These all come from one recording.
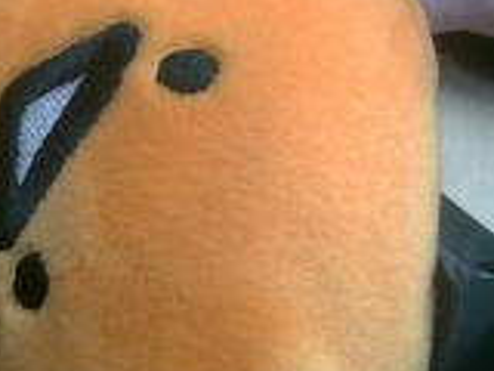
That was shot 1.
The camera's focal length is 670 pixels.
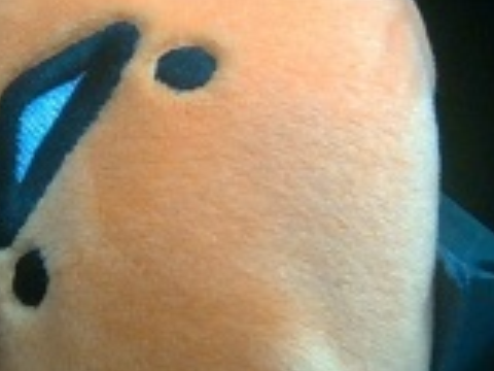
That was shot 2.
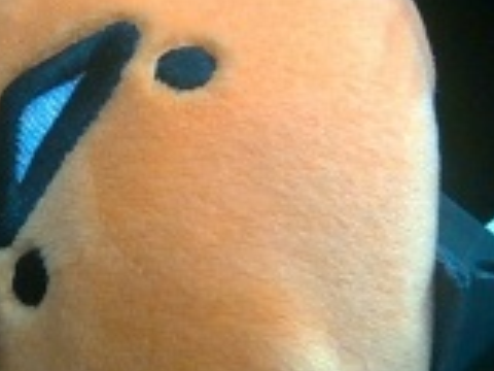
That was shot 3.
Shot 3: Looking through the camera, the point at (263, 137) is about 7.7 cm away.
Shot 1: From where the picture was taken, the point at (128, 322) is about 7.5 cm away.
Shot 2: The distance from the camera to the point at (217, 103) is 7.7 cm.
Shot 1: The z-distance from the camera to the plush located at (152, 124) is 7.8 cm.
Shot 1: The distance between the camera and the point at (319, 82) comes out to 7.8 cm.
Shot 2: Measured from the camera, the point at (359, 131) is 7.8 cm away.
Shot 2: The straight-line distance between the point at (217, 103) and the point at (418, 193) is 2.5 cm.
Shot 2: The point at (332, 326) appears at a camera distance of 7.5 cm.
